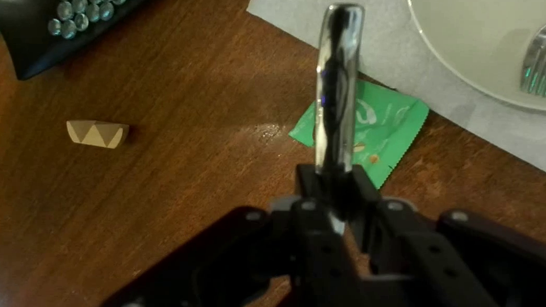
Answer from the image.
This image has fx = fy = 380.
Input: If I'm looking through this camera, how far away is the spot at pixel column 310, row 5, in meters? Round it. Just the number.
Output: 0.33
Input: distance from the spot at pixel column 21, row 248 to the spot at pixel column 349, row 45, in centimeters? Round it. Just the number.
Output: 53
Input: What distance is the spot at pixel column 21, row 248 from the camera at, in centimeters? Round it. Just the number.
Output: 49
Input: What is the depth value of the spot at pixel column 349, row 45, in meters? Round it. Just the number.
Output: 0.14
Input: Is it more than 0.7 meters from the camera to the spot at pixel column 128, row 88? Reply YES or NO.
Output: NO
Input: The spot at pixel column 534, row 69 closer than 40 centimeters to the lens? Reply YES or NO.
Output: YES
